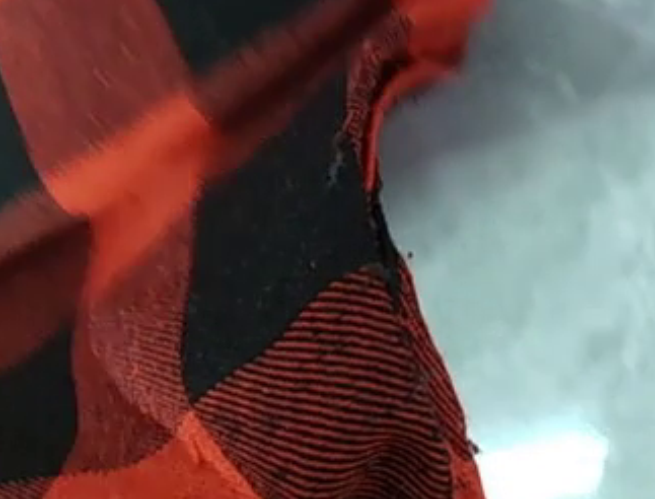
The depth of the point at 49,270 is 17.2 cm.
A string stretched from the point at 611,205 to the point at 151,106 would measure 8.7 cm.
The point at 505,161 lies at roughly 15.3 cm from the camera.
